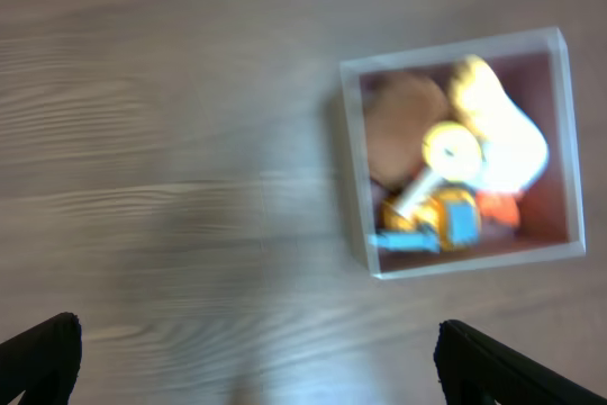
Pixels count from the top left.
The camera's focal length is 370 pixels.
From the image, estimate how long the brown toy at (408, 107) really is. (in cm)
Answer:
10.4
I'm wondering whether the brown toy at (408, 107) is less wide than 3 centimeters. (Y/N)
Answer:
N
